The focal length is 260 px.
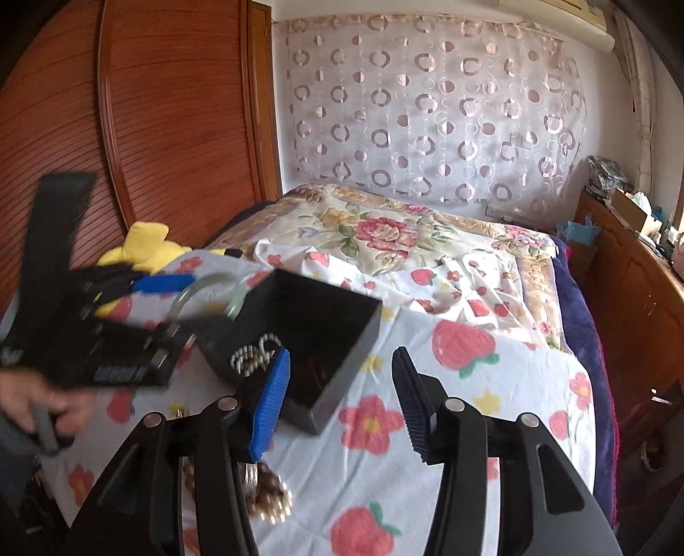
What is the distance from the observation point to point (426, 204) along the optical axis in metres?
1.897

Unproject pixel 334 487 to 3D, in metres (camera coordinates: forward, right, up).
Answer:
(0.162, -0.005, -0.154)

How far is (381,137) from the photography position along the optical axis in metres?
1.703

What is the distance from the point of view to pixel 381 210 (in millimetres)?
1201

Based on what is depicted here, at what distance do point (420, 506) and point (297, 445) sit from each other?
0.375 feet

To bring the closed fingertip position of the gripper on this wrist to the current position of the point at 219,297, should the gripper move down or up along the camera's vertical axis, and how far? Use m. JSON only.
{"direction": "up", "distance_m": 0.023}

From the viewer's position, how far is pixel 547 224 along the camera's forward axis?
4.840ft

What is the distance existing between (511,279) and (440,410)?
0.907 m

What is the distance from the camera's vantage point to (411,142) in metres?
1.646

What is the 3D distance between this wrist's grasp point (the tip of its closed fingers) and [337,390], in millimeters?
83

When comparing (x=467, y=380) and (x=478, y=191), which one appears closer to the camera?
(x=467, y=380)

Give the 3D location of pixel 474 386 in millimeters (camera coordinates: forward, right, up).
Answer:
(225, 133, -97)

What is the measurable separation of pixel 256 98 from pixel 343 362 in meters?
1.335

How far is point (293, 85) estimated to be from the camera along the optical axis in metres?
1.639

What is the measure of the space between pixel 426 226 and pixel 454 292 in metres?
0.477

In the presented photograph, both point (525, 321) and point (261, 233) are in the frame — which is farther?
point (261, 233)

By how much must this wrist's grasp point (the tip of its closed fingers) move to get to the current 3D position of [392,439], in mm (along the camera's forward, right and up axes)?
(64, 42, -91)

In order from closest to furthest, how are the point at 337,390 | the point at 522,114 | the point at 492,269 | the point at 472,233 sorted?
the point at 337,390, the point at 492,269, the point at 472,233, the point at 522,114

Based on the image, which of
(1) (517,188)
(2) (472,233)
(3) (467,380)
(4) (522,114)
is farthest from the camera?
(1) (517,188)

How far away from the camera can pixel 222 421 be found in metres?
0.063

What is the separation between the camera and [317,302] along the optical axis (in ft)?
0.910

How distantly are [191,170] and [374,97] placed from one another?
4.611 feet

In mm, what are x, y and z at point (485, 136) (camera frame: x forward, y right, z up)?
(1392, 997, 1048)

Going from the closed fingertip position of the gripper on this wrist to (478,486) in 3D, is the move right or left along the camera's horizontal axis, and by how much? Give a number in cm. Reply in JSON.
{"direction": "right", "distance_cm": 3.1}

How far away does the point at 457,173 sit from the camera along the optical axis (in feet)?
5.414

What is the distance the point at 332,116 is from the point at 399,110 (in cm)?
52.7

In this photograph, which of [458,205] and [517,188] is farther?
[458,205]
